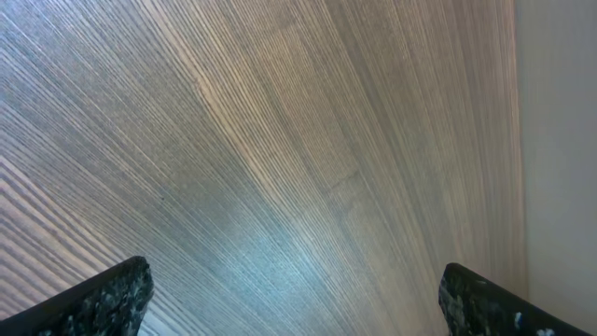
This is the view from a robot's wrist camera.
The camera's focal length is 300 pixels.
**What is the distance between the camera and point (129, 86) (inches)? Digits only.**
8.2

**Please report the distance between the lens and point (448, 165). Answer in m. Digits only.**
0.407

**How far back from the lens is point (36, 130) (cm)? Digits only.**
19.1

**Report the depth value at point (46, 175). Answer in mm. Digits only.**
200

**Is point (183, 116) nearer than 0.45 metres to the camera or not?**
yep

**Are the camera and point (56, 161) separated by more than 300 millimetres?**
nope

